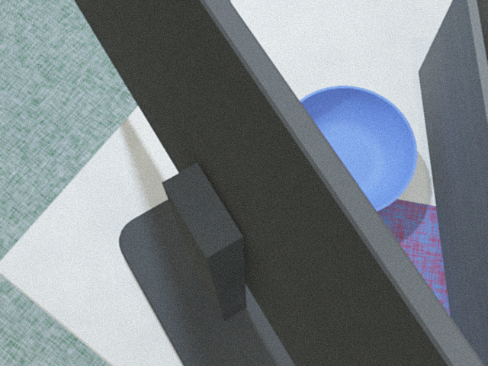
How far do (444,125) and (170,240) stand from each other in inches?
11.56

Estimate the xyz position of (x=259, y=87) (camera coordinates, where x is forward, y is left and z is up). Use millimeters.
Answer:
(198, -5, 28)

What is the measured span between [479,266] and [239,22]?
435 millimetres

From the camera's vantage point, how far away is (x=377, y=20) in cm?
77.1

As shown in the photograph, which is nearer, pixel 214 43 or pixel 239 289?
pixel 214 43

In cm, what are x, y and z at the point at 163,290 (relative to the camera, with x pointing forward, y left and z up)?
(65.9, 7.9, -10.5)

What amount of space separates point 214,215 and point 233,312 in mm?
252

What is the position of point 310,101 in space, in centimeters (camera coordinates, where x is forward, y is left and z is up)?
(70.0, -7.0, 8.6)

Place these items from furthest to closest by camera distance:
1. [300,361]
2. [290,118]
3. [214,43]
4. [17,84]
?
[17,84]
[300,361]
[214,43]
[290,118]

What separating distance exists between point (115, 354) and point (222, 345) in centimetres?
10.5

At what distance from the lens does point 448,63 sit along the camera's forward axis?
0.64m

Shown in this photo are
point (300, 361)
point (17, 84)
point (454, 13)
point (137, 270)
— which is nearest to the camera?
point (300, 361)

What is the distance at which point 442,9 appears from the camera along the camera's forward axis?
30.50 inches

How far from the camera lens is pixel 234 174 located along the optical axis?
319 millimetres

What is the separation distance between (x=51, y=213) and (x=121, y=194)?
7.5 cm

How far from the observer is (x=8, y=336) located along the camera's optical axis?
1.31 metres

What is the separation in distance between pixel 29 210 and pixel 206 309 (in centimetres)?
84.6

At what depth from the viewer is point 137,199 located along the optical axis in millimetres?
703

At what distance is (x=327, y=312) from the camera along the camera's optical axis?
284 mm

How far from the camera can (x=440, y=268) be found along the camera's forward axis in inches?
26.49

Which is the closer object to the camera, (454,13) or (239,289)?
(239,289)

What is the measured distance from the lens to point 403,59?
0.75 metres

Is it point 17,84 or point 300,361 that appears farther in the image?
point 17,84
